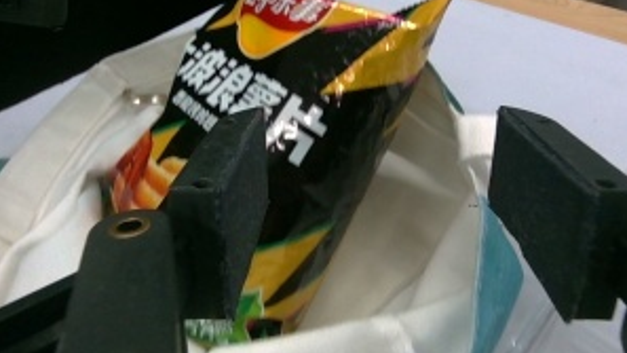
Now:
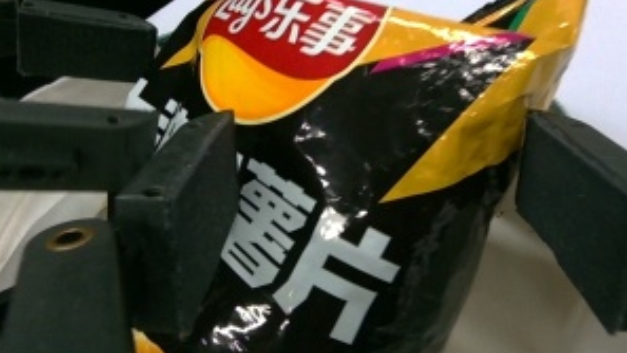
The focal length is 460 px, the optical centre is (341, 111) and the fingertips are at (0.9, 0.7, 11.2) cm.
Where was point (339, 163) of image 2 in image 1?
[301, 73]
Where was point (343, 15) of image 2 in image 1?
[313, 1]
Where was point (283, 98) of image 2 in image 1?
[277, 42]
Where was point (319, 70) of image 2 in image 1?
[297, 29]
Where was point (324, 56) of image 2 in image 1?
[301, 22]
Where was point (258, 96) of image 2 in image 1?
[265, 42]
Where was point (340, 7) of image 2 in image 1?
out of view
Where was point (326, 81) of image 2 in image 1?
[299, 34]
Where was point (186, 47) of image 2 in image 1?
[226, 17]
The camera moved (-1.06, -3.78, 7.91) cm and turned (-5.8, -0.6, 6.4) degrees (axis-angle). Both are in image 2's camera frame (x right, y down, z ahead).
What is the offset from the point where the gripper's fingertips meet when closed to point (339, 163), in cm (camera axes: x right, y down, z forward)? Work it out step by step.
Match in image 1: (301, 73)
Lens distortion: small
With the camera's turn undone = (301, 73) rotated by (5.8, 0.6, -6.4) degrees = (299, 30)
Parallax in y = 30 − 163 = -133 px
Pixels from centre = 30 − 111 = -81 px
Depth = (focal length × move down − pixels from centre × move ahead) / parallax = (460 × (-3.78) − (-81) × 7.91) / (-133) = (-1738.8 − (-640.71)) / (-133) = -1098.09 / (-133) = 8.3 cm
Right of the camera = (x − centre x) × depth / focal length = (339 − 341) × 8.3 / 460 = 0.0 cm
Down from the camera = (y − centre y) × depth / focal length = (163 − 111) × 8.3 / 460 = 0.9 cm
From the fingertips = (right, down, depth) − fingertips = (0.0, 0.9, 8.3) − (0.9, 0.7, 11.2) = (-0.9, 0.2, -2.9) cm
Between the fingers? maybe
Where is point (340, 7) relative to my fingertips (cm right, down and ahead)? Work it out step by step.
Match in image 1: out of view, so can't triangulate
Estimated depth ≈ 10.7 cm
Right of the camera = (x − centre x) × depth / focal length = (340 − 341) × 10.7 / 460 = 0.0 cm
Down from the camera = (y − centre y) × depth / focal length = (7 − 111) × 10.7 / 460 = -2.4 cm
From the fingertips = (right, down, depth) − fingertips = (0.0, -2.4, 10.7) − (0.9, 0.7, 11.2) = (-0.9, -3.1, -0.5) cm
Between the fingers? no
